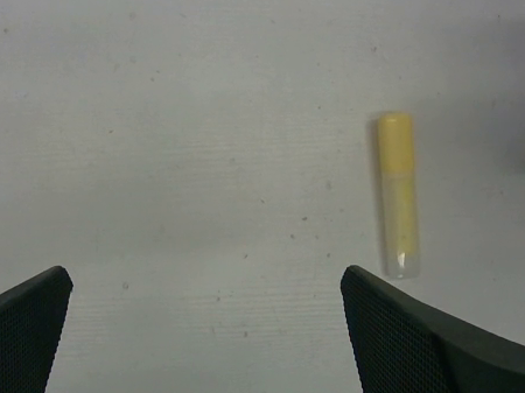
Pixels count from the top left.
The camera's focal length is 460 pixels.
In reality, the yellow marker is 0.023 m wide.
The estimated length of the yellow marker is 0.118 m.
